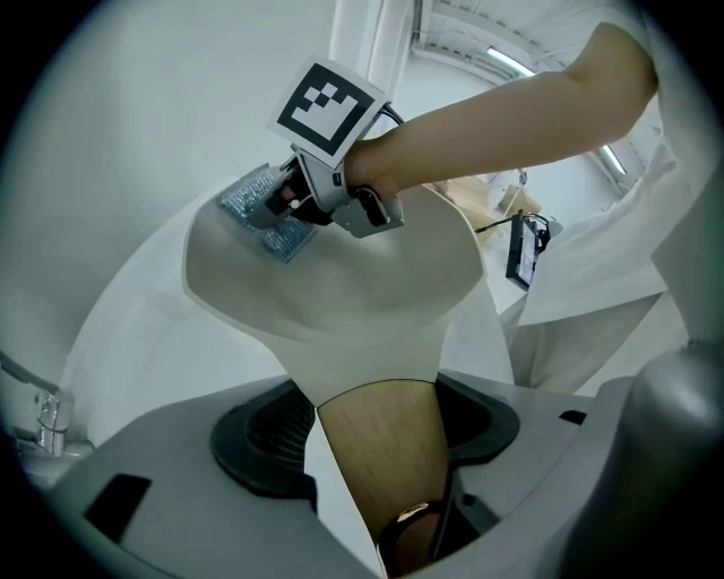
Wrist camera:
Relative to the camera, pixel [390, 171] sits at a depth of 12.3 centimeters.
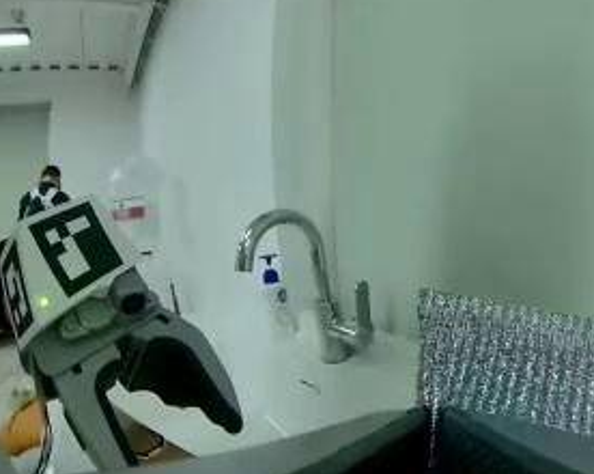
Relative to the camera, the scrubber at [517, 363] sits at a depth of 9.1 centimeters.
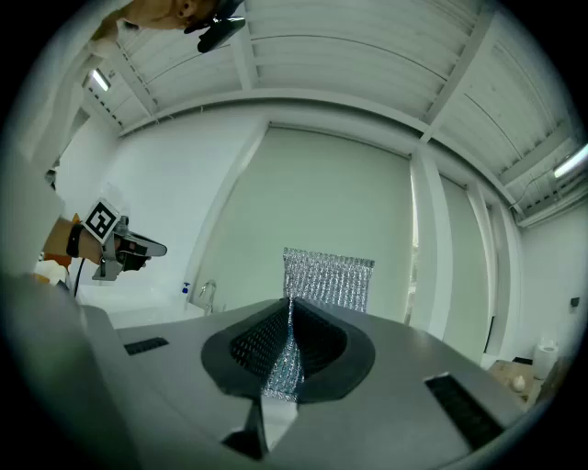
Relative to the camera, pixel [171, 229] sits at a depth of 77.4 centimeters.
